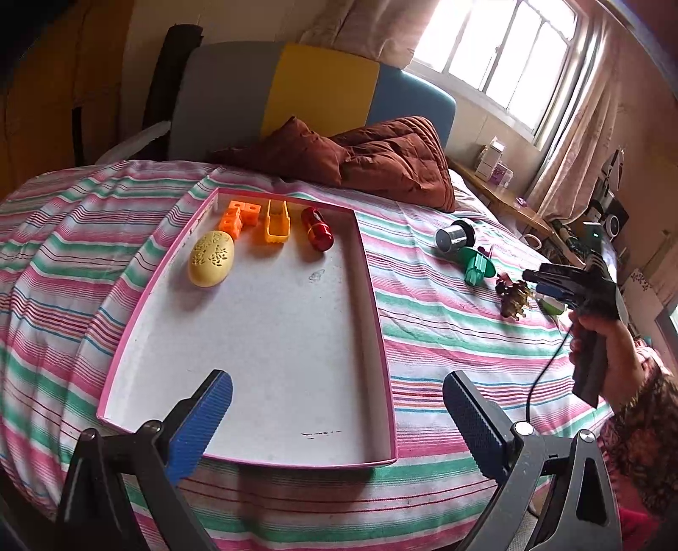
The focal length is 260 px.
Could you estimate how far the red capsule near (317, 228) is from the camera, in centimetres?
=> Close to 29.5 centimetres.
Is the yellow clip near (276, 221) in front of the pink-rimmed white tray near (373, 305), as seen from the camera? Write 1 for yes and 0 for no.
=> 0
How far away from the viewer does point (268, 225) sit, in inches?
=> Its depth is about 10.8 inches.
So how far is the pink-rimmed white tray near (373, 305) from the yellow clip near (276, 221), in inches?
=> Around 6.2 inches, point to point.
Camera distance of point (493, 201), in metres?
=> I'd say 0.899 metres.
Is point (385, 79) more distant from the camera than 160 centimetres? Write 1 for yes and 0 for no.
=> 0
